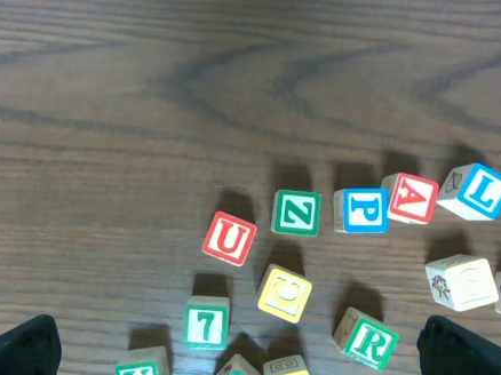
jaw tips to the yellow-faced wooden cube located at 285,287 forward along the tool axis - 0.13 m
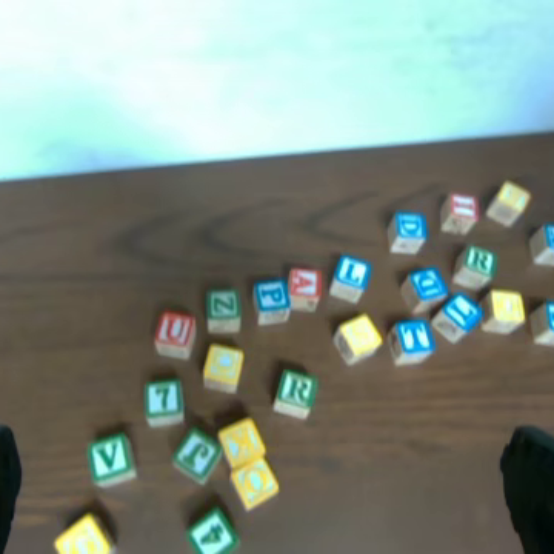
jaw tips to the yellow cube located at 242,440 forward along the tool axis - 0.23 m
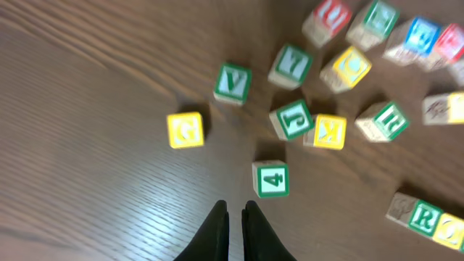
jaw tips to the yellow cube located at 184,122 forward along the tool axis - 0.13 m
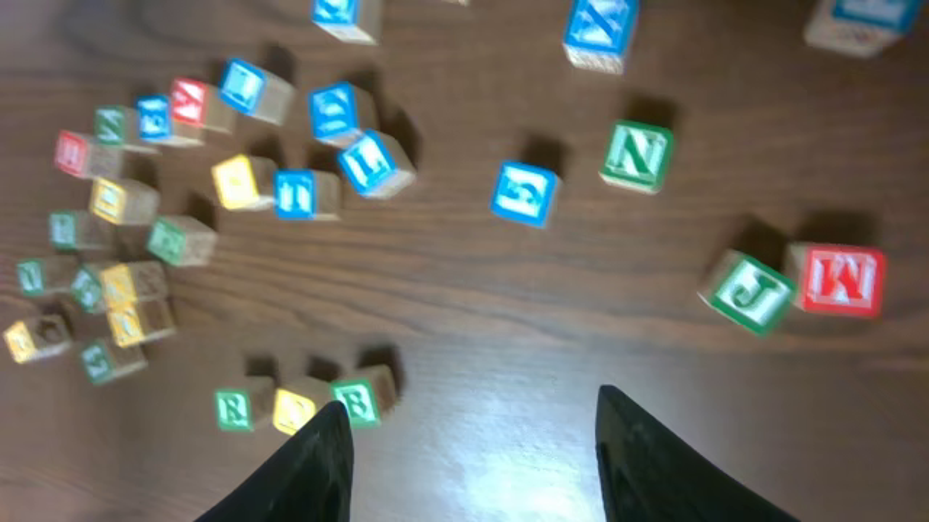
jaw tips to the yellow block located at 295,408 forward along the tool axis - 0.18 m
